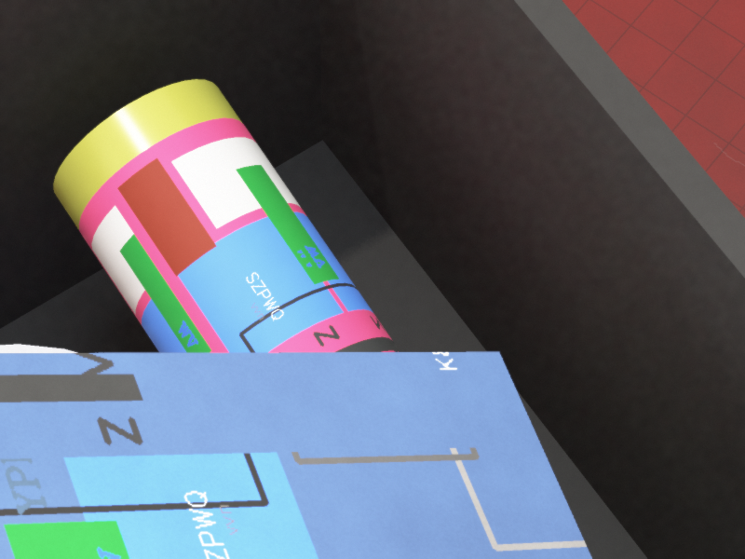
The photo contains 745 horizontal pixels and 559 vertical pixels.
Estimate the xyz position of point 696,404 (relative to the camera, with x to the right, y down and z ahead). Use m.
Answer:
(0.093, 0.036, 0.873)

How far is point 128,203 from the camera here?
886 mm

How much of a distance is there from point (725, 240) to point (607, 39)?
0.30 metres

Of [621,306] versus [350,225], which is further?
[350,225]

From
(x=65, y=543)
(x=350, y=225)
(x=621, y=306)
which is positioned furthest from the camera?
(x=350, y=225)

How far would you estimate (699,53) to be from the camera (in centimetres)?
108.1

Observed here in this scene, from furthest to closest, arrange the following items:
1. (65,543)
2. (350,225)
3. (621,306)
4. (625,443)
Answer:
(350,225)
(625,443)
(621,306)
(65,543)

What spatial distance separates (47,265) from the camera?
1.01m

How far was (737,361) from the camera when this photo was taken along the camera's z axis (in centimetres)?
82.7

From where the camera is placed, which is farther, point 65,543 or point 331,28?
point 331,28

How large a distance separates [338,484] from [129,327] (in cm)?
29.4

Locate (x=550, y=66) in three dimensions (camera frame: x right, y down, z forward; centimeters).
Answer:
(4.9, -5.9, 83.3)

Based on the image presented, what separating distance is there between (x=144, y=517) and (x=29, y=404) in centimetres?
3.9

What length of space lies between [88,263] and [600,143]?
0.835 ft

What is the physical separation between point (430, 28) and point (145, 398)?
211 millimetres

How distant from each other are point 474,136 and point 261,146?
0.14 m

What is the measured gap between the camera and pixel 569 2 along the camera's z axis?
109.1 centimetres

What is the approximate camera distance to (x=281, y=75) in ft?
3.30

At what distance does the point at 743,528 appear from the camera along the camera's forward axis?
0.89m

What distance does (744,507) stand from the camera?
2.896ft

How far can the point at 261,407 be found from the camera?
749 mm

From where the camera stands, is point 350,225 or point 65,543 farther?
point 350,225

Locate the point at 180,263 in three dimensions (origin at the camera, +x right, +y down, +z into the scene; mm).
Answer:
(-56, -5, 878)
